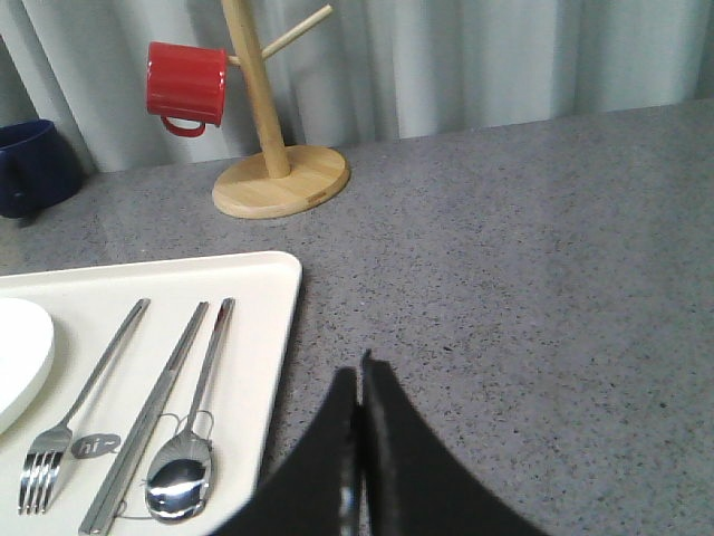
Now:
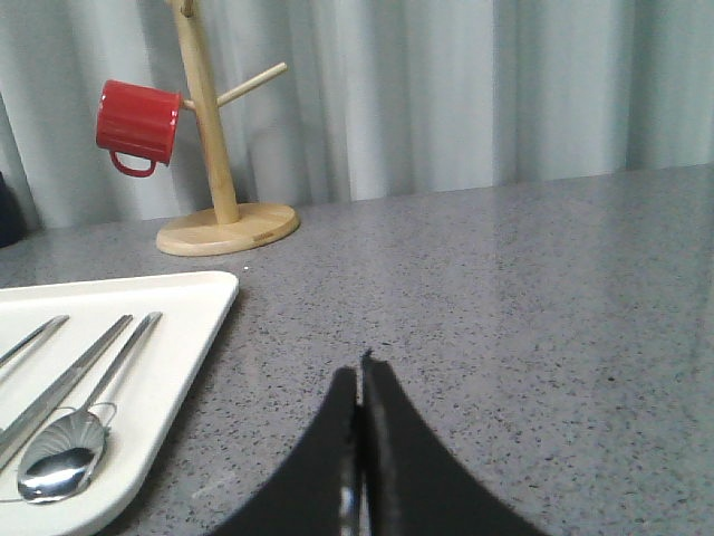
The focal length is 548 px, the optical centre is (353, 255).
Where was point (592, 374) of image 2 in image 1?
[645, 398]
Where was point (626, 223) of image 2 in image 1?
[690, 185]
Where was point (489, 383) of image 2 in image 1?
[546, 405]
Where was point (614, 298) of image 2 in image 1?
[671, 297]
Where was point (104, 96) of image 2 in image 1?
[150, 62]
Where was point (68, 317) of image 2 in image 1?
[150, 301]
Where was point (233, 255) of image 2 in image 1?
[289, 218]
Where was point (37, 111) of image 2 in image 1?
[77, 56]
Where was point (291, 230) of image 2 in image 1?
[343, 185]
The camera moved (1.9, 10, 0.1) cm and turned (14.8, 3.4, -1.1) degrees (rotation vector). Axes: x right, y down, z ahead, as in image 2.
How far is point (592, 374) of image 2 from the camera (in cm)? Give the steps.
Same point in image 1: (645, 398)
Lens distortion: small
Corrected for the turn = (645, 398) rotated by (-14.8, -3.4, 1.1) degrees = (629, 563)
Parallax in y = 563 - 374 = 189 px
Pixels from centre = 563 - 255 = 308 px
Depth = (focal length × move down - pixels from centre × move ahead) / parallax = (548 × 10 - 308 × 0.1) / 189 = (5480 - 30.8) / 189 = 5449.2 / 189 = 28.8 cm
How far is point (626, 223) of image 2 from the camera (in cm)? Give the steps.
Same point in image 1: (690, 185)
Lens distortion: small
Corrected for the turn = (690, 185) rotated by (-14.8, -3.4, 1.1) degrees = (647, 333)
Parallax in y = 333 - 223 = 110 px
Pixels from centre = 333 - 255 = 78 px
Depth = (focal length × move down - pixels from centre × move ahead) / parallax = (548 × 10 - 78 × 0.1) / 110 = (5480 - 7.8) / 110 = 5472.2 / 110 = 49.7 cm
